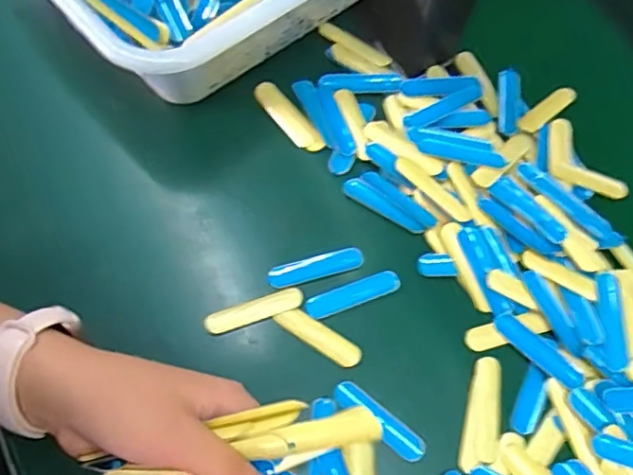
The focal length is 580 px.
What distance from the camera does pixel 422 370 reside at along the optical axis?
363mm

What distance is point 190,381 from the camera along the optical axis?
27.9 centimetres

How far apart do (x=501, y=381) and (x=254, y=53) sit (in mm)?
280

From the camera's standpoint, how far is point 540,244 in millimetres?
390

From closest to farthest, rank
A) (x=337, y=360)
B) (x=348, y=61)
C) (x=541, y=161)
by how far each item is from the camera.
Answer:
(x=337, y=360)
(x=541, y=161)
(x=348, y=61)

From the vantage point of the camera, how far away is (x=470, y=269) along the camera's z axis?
0.383m

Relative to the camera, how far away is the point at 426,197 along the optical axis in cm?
40.4

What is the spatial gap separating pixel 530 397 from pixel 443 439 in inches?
2.38

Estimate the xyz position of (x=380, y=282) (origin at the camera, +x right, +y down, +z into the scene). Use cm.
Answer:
(4.2, 3.0, 38.2)

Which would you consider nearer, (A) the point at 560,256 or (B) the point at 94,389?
(B) the point at 94,389

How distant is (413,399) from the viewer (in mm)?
355

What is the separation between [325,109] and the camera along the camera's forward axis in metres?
0.440

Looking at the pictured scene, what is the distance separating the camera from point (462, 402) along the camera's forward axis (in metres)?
0.354

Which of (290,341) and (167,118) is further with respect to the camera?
(167,118)

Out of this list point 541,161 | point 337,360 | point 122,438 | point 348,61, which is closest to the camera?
point 122,438

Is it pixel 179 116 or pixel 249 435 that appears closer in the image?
pixel 249 435

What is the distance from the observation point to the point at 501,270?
382 mm

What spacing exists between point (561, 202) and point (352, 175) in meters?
0.146

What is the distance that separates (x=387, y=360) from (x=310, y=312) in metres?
0.058

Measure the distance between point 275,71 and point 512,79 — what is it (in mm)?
181

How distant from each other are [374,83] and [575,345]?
0.757ft

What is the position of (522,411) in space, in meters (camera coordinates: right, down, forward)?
(0.126, 0.106, 0.350)

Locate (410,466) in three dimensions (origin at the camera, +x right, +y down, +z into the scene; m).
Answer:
(0.055, 0.135, 0.337)
